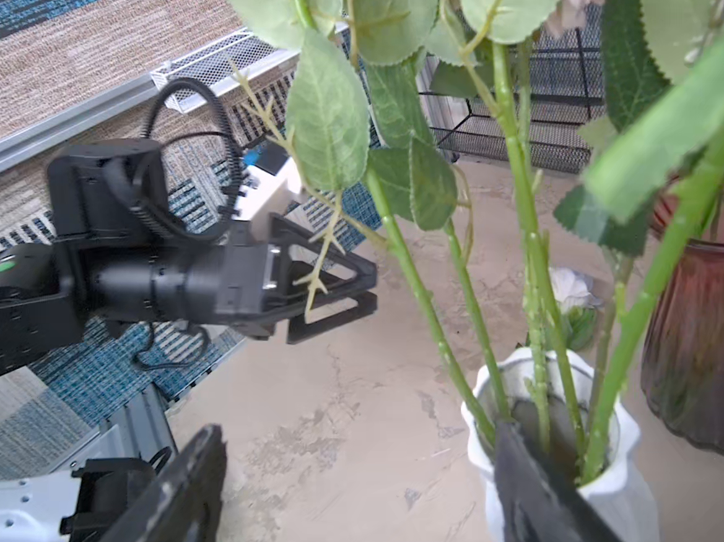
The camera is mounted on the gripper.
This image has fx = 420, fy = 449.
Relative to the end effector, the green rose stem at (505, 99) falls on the right.
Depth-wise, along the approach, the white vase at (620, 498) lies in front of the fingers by 1.3 inches.
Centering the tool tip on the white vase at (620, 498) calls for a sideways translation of 4.0 inches to the right.
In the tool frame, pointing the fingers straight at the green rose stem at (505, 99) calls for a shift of 2.2 inches to the right and 2.1 inches up.
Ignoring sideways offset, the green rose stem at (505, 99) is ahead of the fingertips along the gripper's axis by 3.6 inches.
